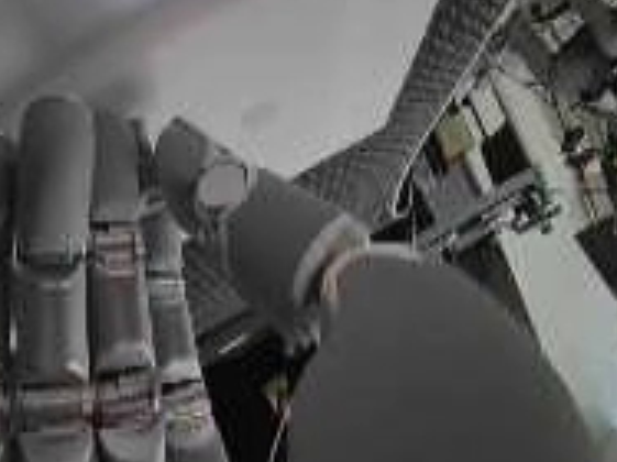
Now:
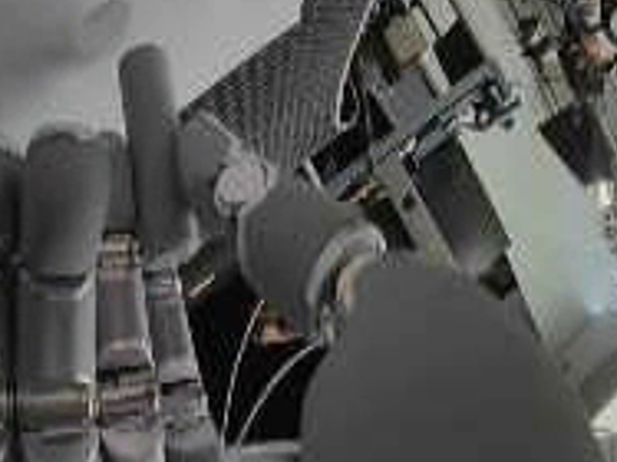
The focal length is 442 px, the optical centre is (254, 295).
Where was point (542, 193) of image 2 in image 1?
[576, 301]
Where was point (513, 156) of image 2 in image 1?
[549, 262]
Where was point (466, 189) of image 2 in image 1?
[501, 289]
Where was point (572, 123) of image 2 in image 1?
[610, 235]
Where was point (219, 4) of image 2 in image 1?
[332, 107]
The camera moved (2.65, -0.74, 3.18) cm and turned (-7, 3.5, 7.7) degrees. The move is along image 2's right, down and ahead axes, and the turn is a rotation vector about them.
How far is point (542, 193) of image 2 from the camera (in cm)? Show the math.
In image 1: (576, 301)
Lens distortion: too large to triangulate
Depth by eye: about 300.4 cm
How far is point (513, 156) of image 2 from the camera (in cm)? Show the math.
In image 1: (549, 262)
Lens distortion: too large to triangulate
Depth by eye: about 298.1 cm
